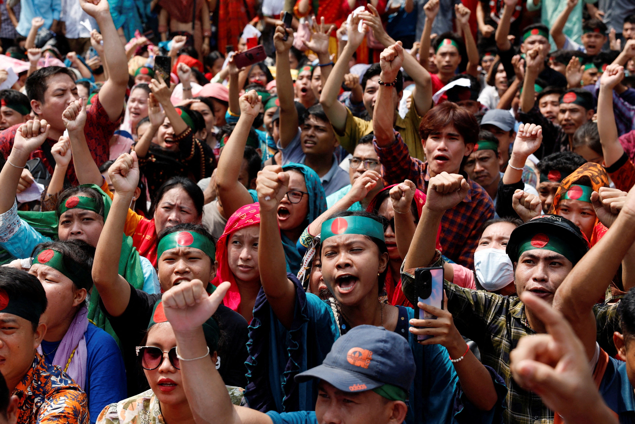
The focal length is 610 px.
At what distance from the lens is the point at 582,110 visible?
17.9 ft

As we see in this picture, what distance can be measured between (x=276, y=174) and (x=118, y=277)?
0.98 metres

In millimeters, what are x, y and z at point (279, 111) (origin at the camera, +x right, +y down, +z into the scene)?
(-300, -800, 4875)

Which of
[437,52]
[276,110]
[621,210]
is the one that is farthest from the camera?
[437,52]

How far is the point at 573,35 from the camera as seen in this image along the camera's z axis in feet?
29.0

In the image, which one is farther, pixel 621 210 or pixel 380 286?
pixel 380 286

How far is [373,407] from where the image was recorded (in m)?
1.90

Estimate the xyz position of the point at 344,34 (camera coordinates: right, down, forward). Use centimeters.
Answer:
(28, -182, 628)

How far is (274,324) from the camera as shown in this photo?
8.09ft

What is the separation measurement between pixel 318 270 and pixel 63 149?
1745 millimetres

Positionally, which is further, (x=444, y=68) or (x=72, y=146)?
(x=444, y=68)

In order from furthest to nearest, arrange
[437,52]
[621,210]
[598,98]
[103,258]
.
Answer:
[437,52], [598,98], [103,258], [621,210]

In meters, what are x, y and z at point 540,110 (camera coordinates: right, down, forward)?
(2.18, -0.99, 5.98)

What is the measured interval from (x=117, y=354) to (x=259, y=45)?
3.41 metres

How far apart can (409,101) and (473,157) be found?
0.66 meters

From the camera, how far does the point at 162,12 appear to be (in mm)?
9711

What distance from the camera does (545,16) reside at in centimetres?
897

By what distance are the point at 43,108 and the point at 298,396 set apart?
9.38 ft

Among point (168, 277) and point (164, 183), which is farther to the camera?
point (164, 183)

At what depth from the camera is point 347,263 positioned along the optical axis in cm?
251

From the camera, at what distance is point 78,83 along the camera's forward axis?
251 inches

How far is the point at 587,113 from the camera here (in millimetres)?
5508

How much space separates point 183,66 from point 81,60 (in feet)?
7.75
